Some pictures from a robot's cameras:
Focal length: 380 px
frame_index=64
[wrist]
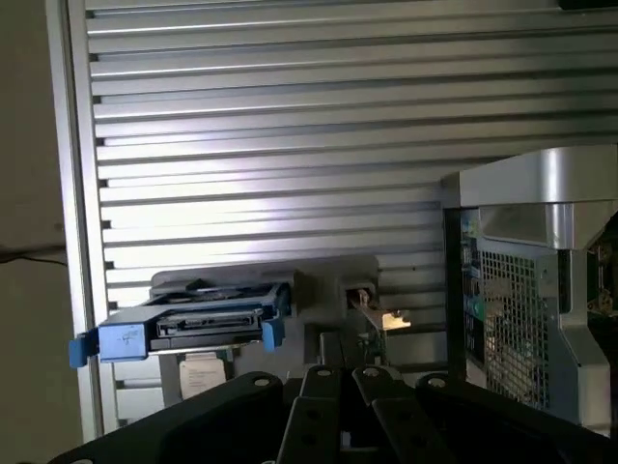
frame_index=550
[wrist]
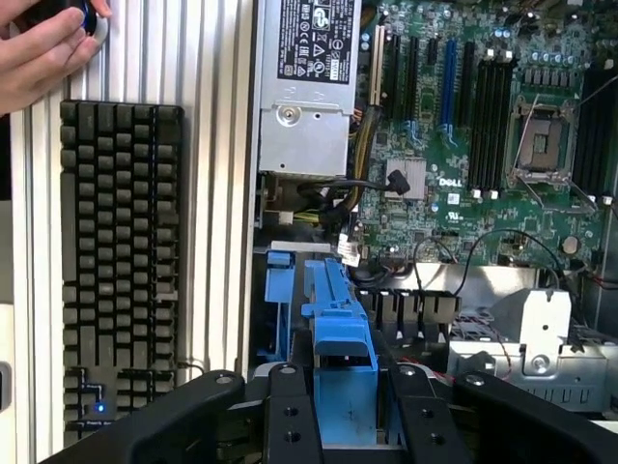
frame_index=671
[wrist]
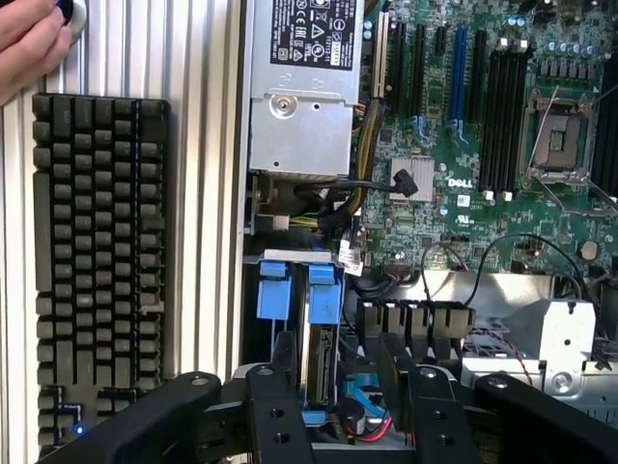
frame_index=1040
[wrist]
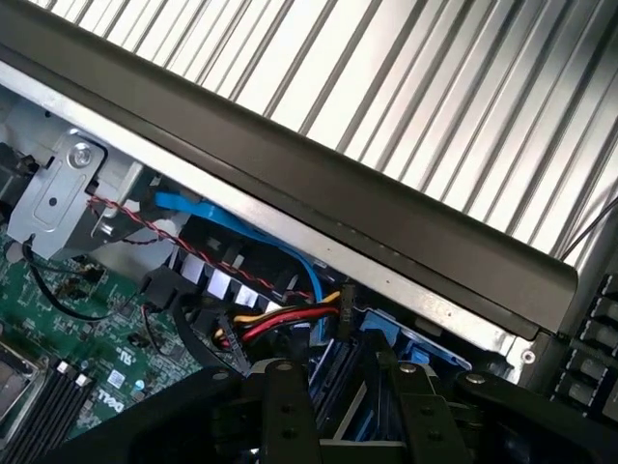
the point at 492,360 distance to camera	161 millimeters.
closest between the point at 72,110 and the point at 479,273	The point at 479,273.
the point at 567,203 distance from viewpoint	326 millimeters.
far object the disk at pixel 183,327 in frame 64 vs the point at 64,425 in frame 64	The point at 64,425 in frame 64.
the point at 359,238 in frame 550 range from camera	432 millimeters.
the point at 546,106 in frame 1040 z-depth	339 millimeters.
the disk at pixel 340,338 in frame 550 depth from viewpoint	119 millimeters.
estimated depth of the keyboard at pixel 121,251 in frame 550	402 millimeters.
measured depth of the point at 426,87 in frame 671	384 millimeters.
